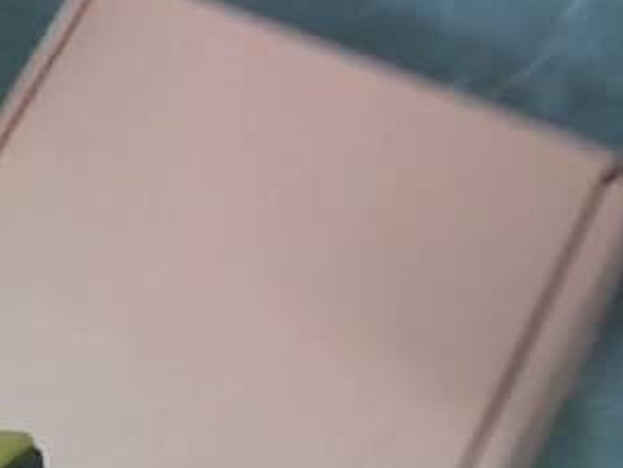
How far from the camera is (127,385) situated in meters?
0.21

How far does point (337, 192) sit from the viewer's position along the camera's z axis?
0.20 metres

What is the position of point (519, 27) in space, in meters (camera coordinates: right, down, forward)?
(0.055, -0.055, 0.242)

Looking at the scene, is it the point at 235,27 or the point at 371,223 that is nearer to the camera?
the point at 371,223

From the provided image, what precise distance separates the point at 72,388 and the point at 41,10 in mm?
143

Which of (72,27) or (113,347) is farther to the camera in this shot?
(72,27)

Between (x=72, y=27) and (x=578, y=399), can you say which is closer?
(x=578, y=399)

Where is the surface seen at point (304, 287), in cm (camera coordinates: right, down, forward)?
(-0.1, 1.1, 20.3)

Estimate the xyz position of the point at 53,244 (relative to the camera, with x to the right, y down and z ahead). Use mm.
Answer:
(-62, 2, 228)

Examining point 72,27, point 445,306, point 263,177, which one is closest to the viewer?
point 445,306

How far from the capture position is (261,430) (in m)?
0.20

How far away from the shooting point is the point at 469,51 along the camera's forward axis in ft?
0.81

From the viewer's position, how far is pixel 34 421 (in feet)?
0.72

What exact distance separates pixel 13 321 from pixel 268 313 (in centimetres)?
6.6

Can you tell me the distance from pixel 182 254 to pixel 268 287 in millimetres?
23

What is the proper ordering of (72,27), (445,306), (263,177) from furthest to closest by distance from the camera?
(72,27) → (263,177) → (445,306)

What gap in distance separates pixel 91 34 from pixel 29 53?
0.07 m

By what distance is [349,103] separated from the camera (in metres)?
0.21

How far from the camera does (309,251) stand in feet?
0.67

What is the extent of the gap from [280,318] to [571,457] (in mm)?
72

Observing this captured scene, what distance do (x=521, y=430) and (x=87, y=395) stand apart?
96mm

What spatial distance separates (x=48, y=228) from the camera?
22.9cm

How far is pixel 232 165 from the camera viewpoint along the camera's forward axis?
0.21 meters
